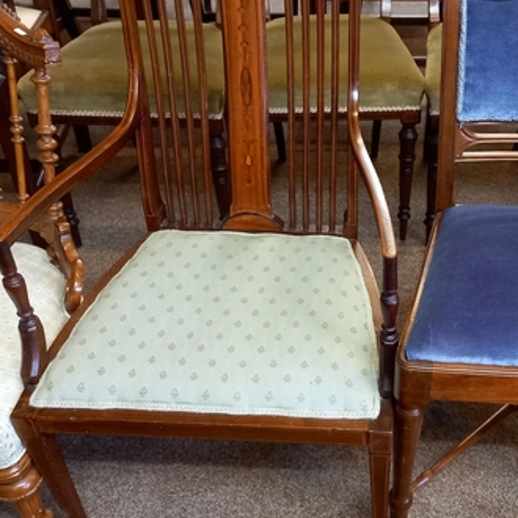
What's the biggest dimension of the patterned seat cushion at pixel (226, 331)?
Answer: It measures roughly 0.46 metres.
